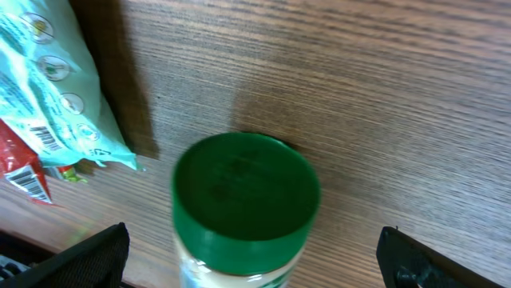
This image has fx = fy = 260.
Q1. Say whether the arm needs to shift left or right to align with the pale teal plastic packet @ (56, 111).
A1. left

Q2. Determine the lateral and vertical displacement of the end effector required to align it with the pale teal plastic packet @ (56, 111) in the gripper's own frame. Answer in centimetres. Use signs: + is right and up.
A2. (-11, 3)

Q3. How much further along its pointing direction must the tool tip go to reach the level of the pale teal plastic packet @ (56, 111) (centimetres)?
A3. 6

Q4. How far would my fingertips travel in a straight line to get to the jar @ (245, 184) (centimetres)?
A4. 2

